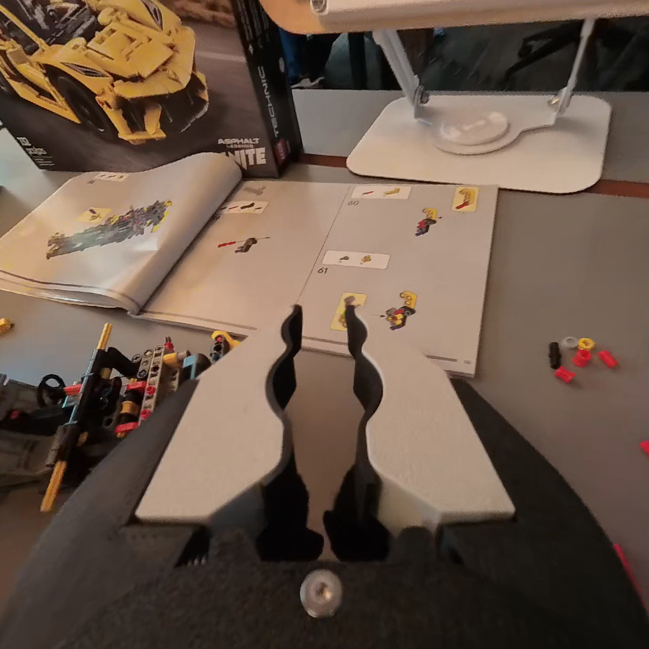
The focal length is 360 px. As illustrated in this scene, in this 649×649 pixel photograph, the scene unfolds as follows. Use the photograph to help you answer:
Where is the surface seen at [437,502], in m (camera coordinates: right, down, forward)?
(0.021, 0.032, 0.063)

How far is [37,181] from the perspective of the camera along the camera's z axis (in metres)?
0.509

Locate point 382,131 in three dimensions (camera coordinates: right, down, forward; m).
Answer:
(0.065, -0.211, 0.412)

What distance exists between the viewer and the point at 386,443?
75 mm

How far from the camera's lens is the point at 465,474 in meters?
0.068

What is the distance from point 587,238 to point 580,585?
283 millimetres

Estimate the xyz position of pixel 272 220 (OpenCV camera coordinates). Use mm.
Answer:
(-48, -95, 344)

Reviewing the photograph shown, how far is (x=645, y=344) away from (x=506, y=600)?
0.229 meters

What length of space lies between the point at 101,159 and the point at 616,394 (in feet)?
1.861

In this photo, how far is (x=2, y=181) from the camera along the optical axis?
532mm

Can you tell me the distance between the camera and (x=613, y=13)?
0.686 feet

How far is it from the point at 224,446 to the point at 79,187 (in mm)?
526

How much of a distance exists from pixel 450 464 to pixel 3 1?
1.752 feet

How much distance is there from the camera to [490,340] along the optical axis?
0.227 m

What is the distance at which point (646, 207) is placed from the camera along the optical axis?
0.893 ft

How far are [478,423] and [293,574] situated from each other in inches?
2.03

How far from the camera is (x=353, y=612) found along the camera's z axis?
45 millimetres

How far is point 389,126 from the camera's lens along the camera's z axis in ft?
1.361
